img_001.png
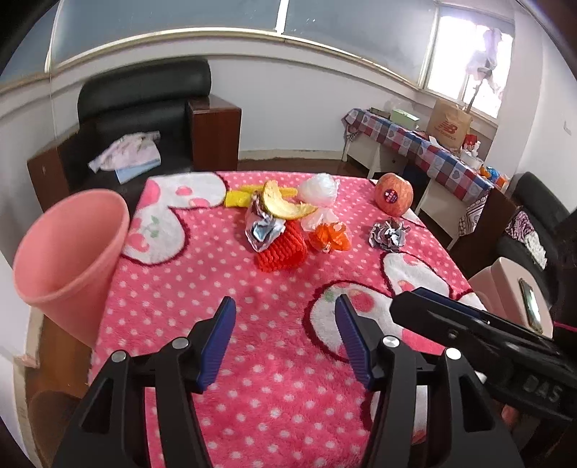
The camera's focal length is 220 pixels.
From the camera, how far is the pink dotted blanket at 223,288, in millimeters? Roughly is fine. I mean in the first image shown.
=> About 228 millimetres
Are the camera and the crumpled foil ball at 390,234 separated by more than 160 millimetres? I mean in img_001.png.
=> Yep
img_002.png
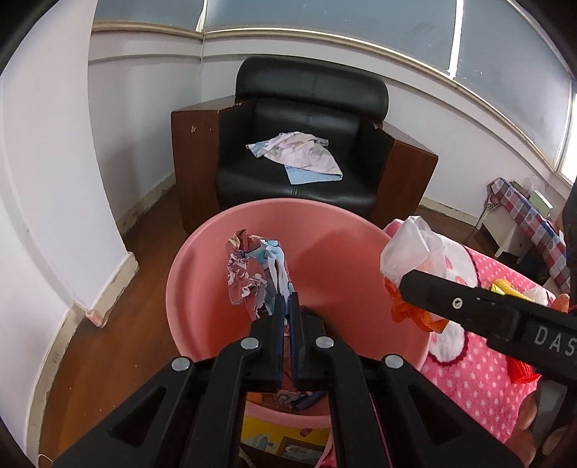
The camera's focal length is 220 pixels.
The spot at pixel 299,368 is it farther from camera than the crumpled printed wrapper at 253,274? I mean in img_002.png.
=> Nope
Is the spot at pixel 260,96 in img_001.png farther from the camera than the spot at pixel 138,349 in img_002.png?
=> Yep
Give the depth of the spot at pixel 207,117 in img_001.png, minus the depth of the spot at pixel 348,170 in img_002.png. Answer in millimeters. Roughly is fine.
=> -158 millimetres
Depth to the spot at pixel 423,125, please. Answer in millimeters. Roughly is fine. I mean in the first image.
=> About 1705 millimetres
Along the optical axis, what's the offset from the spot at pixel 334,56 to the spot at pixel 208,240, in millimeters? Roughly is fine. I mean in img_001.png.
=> About -902 millimetres
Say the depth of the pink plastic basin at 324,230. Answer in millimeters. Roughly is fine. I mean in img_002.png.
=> About 255 millimetres
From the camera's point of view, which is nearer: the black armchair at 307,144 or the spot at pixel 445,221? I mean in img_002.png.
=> The black armchair at 307,144
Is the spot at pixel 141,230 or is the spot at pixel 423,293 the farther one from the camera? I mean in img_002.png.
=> The spot at pixel 141,230
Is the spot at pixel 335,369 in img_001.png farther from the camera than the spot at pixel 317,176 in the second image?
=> Nope
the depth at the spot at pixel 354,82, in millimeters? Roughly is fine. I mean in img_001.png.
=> About 1428 millimetres
